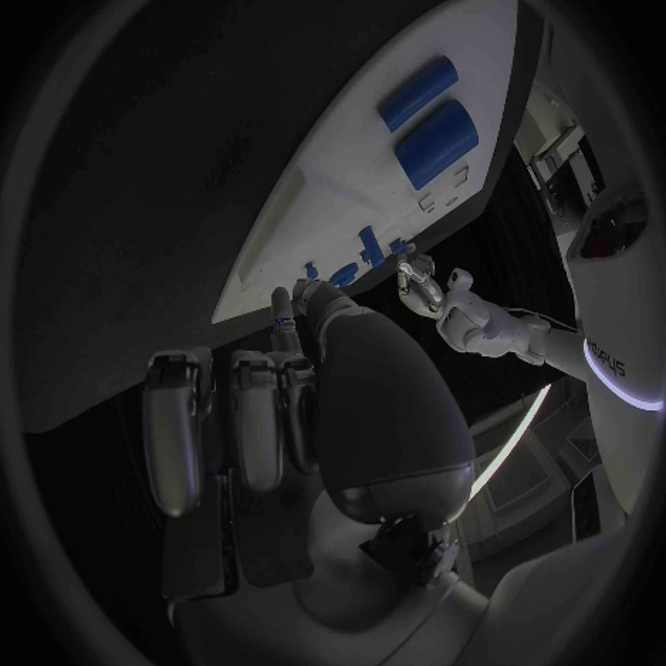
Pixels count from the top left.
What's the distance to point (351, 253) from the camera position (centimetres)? 26.7 cm.
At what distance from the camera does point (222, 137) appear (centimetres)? 6.0 cm.
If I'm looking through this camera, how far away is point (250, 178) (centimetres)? 9.1 cm.
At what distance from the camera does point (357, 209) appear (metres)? 0.157 m.
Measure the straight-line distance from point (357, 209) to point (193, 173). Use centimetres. 13.0 cm.
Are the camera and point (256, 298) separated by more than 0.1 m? Yep.
